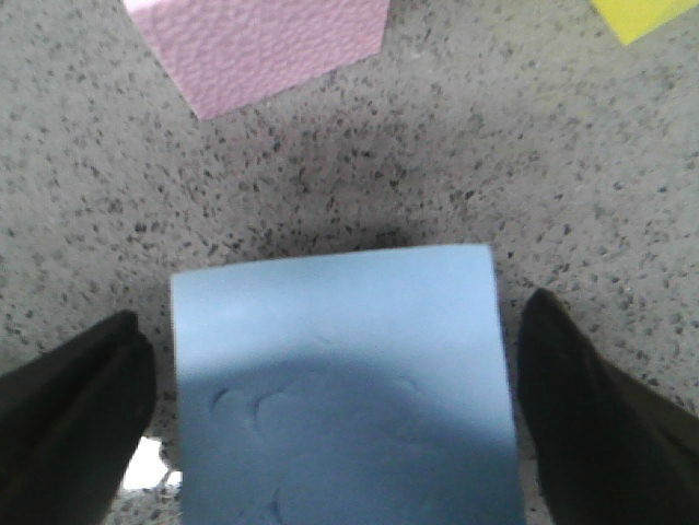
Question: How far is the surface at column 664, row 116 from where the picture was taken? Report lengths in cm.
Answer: I'd estimate 16.6 cm.

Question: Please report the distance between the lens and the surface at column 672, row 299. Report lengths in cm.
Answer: 15.9 cm from the camera.

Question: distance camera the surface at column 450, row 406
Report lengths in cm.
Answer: I'd say 9.6 cm.

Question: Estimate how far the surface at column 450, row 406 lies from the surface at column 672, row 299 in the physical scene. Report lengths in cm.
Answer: 10.1 cm or so.

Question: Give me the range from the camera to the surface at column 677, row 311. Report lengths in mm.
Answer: Approximately 159 mm.

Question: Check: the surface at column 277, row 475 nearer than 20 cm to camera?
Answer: Yes.

